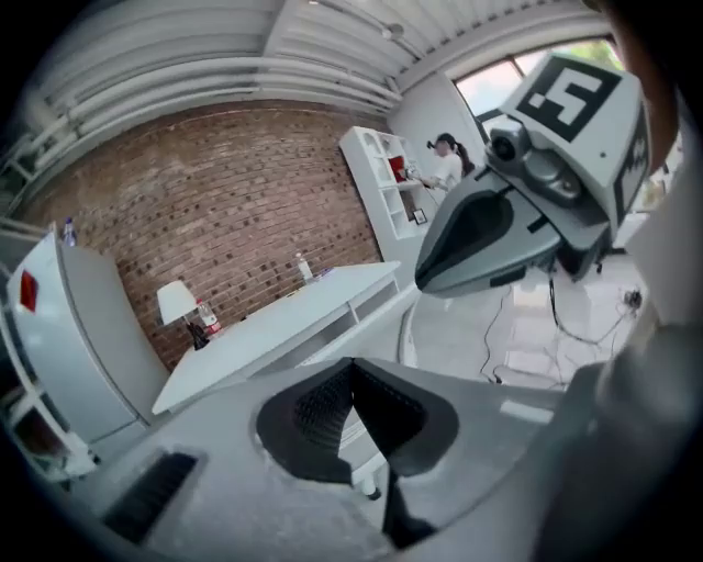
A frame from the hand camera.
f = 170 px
### Find the distance between the desk at (287, 324) and the camera. Answer in m. Just the number.
0.62

### Find the distance between point (432, 306) and the camera. Answer in m. Just the number.
1.56

### Find the distance between point (482, 353) and the camera. Answer in m. Just the number.
0.86

### Find the distance between point (320, 198) and the camera. Answer in m. Just the number.
1.38

### Find the distance between point (380, 176) and the camera. Answer in m. Just the number.
1.44

### Find the distance between point (263, 191) and the camera. Answer in m. Just the number.
1.09

### Depth of point (406, 156) from the viewer, in m? Just the number.
1.76

